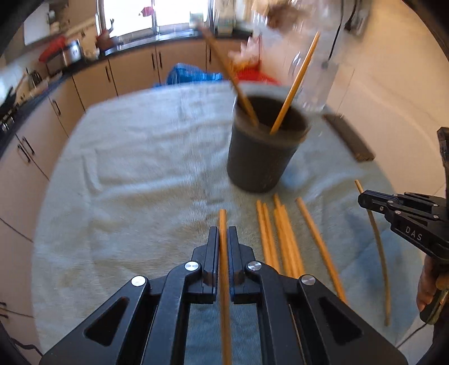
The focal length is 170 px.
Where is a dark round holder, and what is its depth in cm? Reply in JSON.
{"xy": [259, 157], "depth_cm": 17.1}
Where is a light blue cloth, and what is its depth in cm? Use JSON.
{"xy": [139, 188], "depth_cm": 21.4}
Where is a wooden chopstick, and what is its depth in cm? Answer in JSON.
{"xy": [300, 76], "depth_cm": 15.0}
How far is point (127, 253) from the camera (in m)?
0.163
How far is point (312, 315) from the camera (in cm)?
4.1
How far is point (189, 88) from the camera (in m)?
0.395
